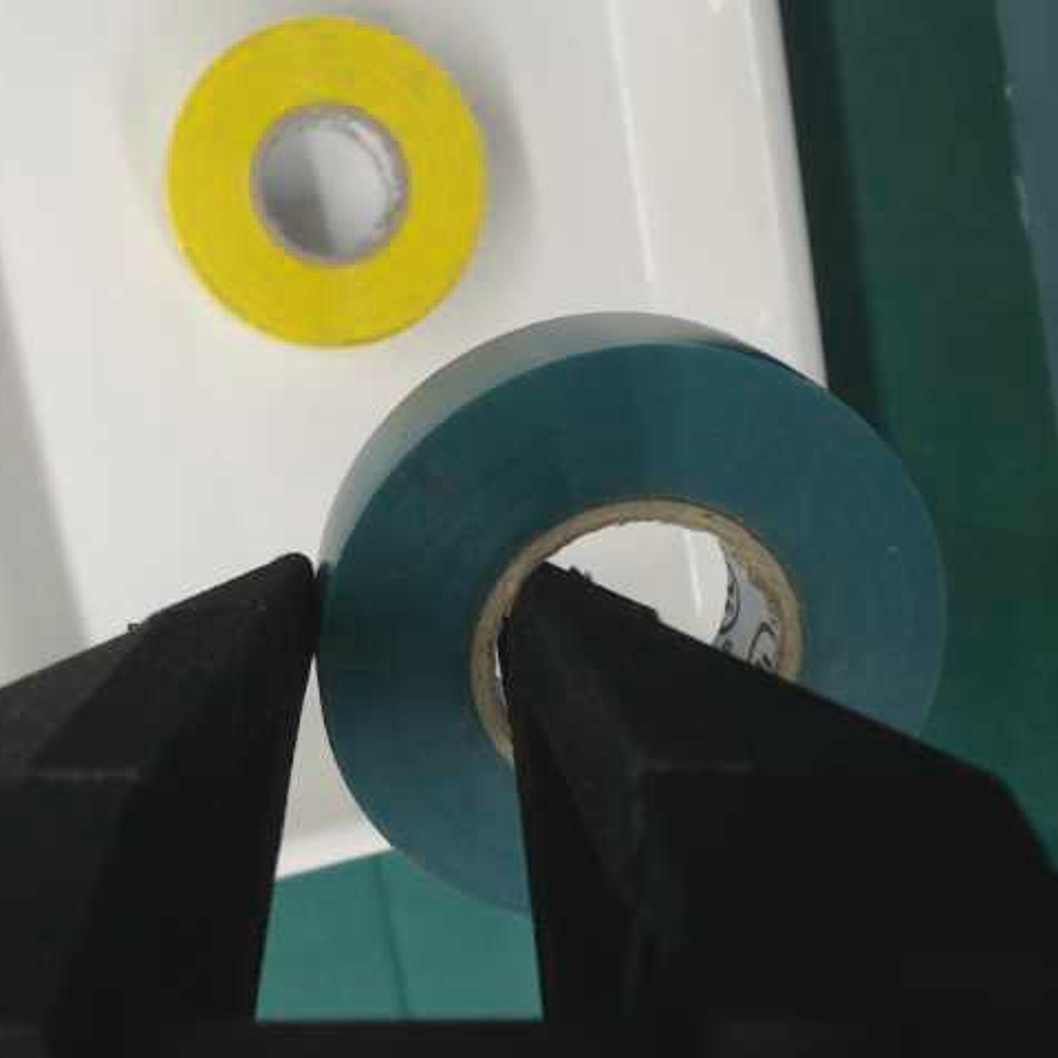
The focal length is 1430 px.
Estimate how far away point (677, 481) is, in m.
0.14
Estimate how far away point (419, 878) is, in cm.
37.9
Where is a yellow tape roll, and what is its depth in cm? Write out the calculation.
Position in the image: (349, 71)
Opposite edges: (174, 131), (477, 232)
Span in pixels = √((477 − 174)² + (232 − 131)²) = 319 px
Actual span ≈ 7.3 cm
Depth = focal length × actual span ÷ span in pixels = 1430 × 7.3 ÷ 319 = 32.7 cm
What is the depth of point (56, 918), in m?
0.08
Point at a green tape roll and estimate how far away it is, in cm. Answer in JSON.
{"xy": [574, 424], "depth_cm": 13.7}
